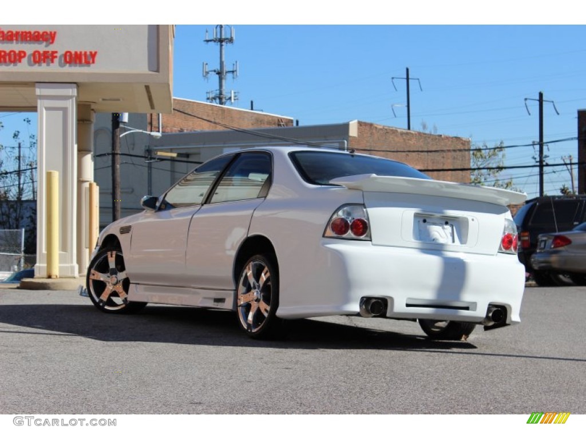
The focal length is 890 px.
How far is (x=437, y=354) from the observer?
6.70 metres

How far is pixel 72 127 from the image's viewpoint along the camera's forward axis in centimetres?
1431

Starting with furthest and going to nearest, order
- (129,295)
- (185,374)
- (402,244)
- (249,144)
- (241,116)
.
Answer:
(241,116), (249,144), (129,295), (402,244), (185,374)

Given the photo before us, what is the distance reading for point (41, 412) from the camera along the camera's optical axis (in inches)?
170

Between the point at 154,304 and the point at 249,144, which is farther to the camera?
the point at 249,144

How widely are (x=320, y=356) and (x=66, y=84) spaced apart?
9433mm

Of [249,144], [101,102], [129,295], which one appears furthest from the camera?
[249,144]

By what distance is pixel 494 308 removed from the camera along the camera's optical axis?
696 centimetres

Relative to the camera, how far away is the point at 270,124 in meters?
63.5

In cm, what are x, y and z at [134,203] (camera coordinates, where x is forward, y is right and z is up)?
(5559, -993, 99)

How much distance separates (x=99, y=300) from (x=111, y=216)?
46314 millimetres

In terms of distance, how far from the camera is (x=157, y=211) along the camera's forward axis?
340 inches

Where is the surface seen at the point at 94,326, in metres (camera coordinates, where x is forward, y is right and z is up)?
(7.84, -1.76, -0.95)

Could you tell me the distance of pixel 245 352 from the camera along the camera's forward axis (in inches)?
251

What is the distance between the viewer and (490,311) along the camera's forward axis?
695 centimetres

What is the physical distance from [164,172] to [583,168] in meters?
24.4

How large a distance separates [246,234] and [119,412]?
301 centimetres

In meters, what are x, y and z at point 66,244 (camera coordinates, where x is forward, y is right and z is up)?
(14.44, -3.70, -0.42)

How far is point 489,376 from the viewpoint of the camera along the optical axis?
5.68 m

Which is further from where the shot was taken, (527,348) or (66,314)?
(66,314)

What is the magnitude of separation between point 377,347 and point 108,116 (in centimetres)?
5065

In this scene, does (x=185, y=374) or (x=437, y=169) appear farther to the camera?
(x=437, y=169)

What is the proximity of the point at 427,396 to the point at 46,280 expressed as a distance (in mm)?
9594
